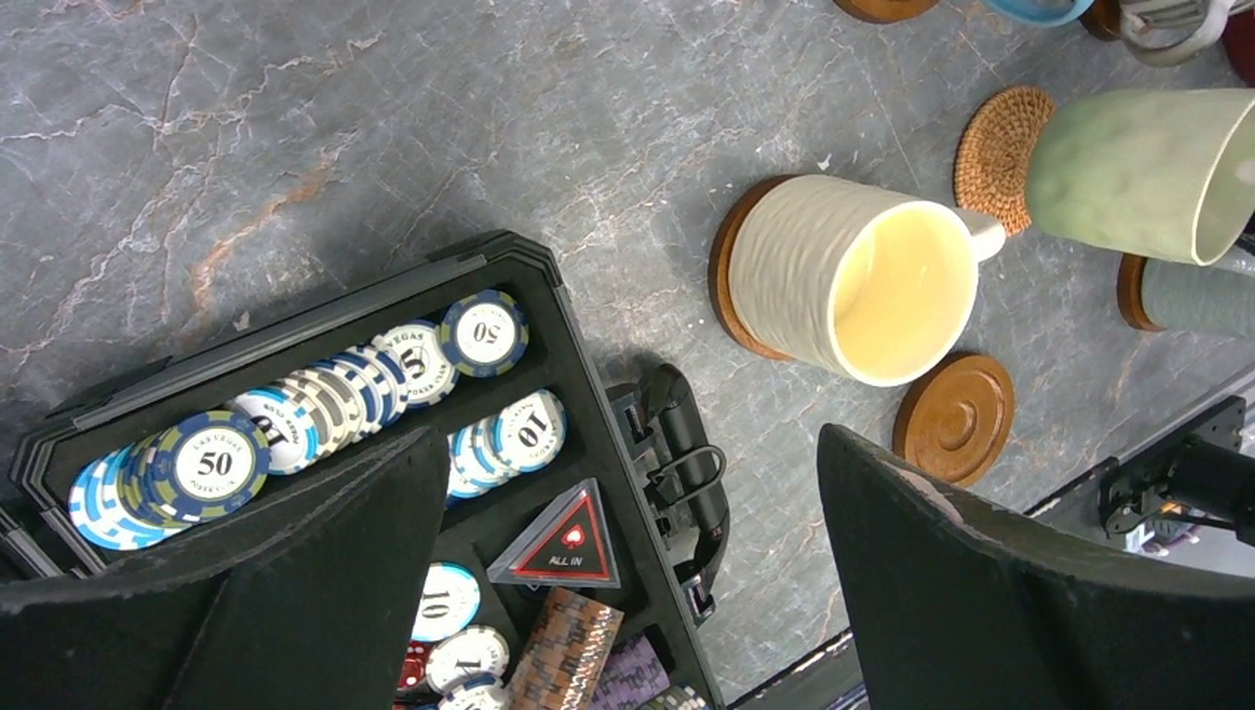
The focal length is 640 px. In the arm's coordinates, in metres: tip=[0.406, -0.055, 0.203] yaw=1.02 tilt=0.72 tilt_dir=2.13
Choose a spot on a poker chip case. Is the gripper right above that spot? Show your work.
Poker chip case: at (128, 407)
Going straight down, the gripper lands at: (508, 319)
Gap right in the picture ≈ -0.141 m
Gap up in the picture ≈ -0.019 m
Picture right, in the arm's axes = (cos(yaw), sin(yaw)) = (cos(1.02), sin(1.02)) = (0.523, 0.852)
Picture up, in the arm's axes = (-sin(yaw), cos(yaw)) = (-0.852, 0.523)
Move = gap right × picture right + gap up × picture up = -0.141 × (0.523, 0.852) + (-0.019) × (-0.852, 0.523) = (-0.058, -0.130) m
Goal = tip + move = (0.406, -0.055) + (-0.058, -0.130) = (0.348, -0.185) m
Distance to move = √((-0.058)² + (-0.130)²) = 0.142 m
Lined up (within 0.02 m)? 0.142 ≥ 0.02, so no
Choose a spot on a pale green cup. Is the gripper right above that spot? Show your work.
Pale green cup: at (1143, 154)
Going straight down, the gripper lands at: (508, 319)
Gap right in the picture ≈ 0.364 m
Gap up in the picture ≈ 0.074 m
Picture right, in the arm's axes = (cos(yaw), sin(yaw)) = (cos(1.02), sin(1.02)) = (0.523, 0.852)
Picture up, in the arm's axes = (-sin(yaw), cos(yaw)) = (-0.852, 0.523)
Move = gap right × picture right + gap up × picture up = 0.364 × (0.523, 0.852) + 0.074 × (-0.852, 0.523) = (0.127, 0.349) m
Goal = tip + move = (0.406, -0.055) + (0.127, 0.349) = (0.533, 0.294) m
Distance to move = √(0.127² + 0.349²) = 0.371 m
Lined up (within 0.02 m)? 0.371 ≥ 0.02, so no
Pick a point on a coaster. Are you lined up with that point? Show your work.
Coaster: at (1008, 122)
Going straight down, the gripper lands at: (508, 319)
Gap right in the picture ≈ 0.337 m
Gap up in the picture ≈ 0.098 m
Picture right, in the arm's axes = (cos(yaw), sin(yaw)) = (cos(1.02), sin(1.02)) = (0.523, 0.852)
Picture up, in the arm's axes = (-sin(yaw), cos(yaw)) = (-0.852, 0.523)
Move = gap right × picture right + gap up × picture up = 0.337 × (0.523, 0.852) + 0.098 × (-0.852, 0.523) = (0.093, 0.338) m
Goal = tip + move = (0.406, -0.055) + (0.093, 0.338) = (0.499, 0.283) m
Distance to move = √(0.093² + 0.338²) = 0.351 m
Lined up (within 0.02 m)? 0.351 ≥ 0.02, so no
